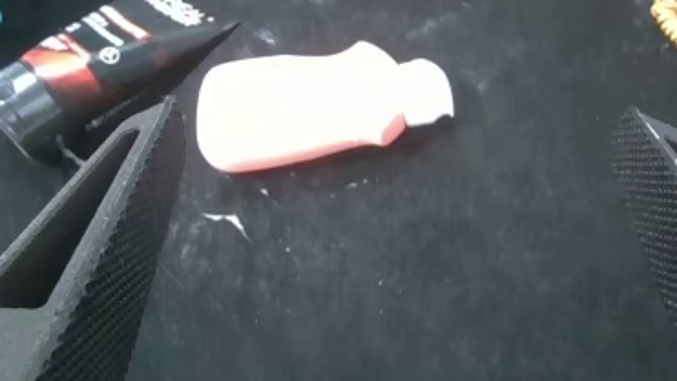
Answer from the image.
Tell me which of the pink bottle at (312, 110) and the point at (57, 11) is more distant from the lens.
the point at (57, 11)
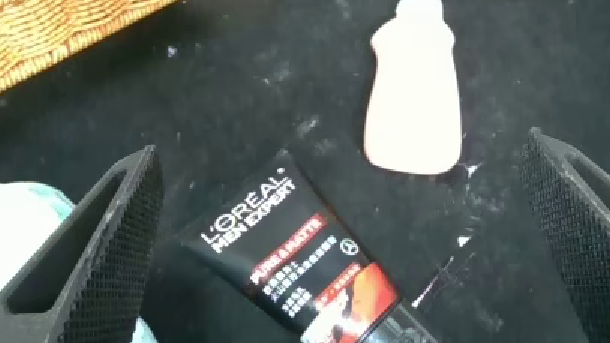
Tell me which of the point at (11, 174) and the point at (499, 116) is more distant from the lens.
the point at (499, 116)
